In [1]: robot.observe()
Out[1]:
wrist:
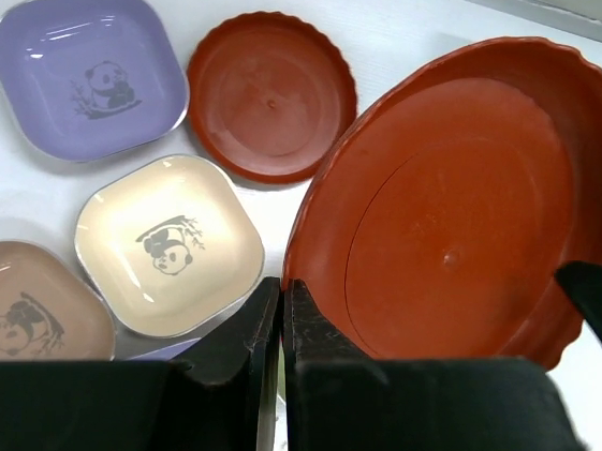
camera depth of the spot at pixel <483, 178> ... 17.3 cm.
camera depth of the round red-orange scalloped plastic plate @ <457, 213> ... 17.2 cm.
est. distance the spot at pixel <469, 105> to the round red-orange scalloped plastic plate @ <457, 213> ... 4.3 cm.
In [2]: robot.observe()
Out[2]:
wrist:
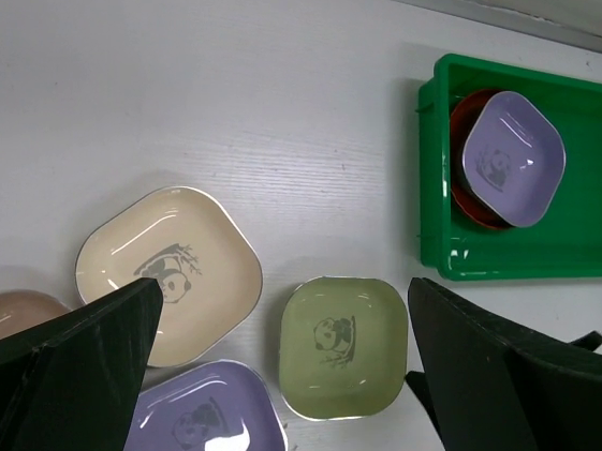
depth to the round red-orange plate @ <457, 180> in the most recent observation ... 47.0 cm.
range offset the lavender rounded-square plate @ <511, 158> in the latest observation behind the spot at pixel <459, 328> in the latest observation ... 40.8 cm.
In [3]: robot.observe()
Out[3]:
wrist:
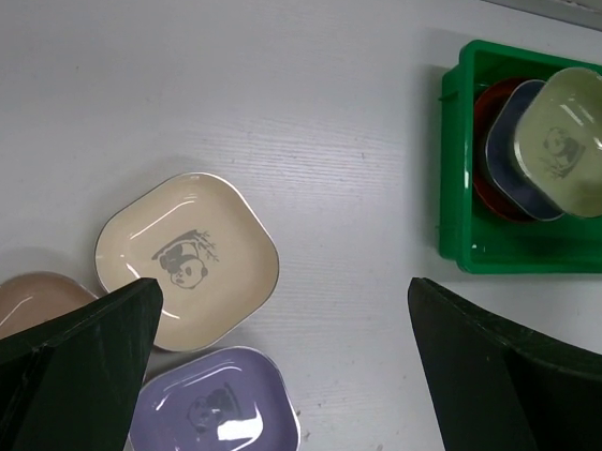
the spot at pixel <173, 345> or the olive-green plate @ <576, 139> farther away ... The olive-green plate @ <576, 139>.
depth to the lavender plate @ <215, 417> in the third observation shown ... 40.5 cm.
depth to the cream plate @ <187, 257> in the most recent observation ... 40.2 cm.
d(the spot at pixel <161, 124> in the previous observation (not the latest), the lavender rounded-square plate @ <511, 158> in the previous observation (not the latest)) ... 40.6 cm.
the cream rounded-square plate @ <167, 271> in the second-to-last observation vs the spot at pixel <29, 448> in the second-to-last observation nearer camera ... The spot at pixel <29, 448> in the second-to-last observation.
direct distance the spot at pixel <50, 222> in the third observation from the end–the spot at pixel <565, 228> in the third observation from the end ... 38.8 cm.
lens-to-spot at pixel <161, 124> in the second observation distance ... 40.7 cm.
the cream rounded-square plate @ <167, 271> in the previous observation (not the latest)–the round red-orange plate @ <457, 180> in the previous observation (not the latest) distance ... 32.4 cm.
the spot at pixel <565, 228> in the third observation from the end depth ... 20.1 cm.
